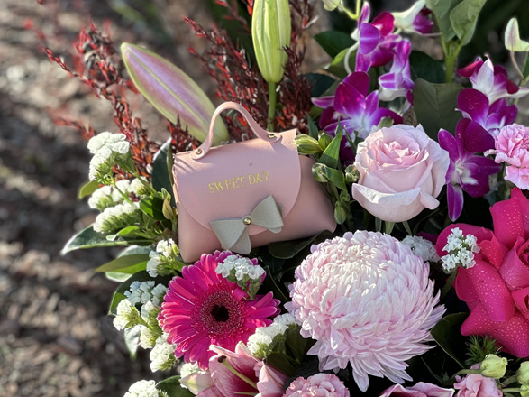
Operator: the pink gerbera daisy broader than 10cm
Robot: Nope
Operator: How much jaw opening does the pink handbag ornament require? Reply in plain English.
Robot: A gripper closing on the pink handbag ornament needs an opening of about 10.7cm.
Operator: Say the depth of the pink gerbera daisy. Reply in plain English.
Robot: Along the camera's viewing axis, the pink gerbera daisy is 76.6cm out.
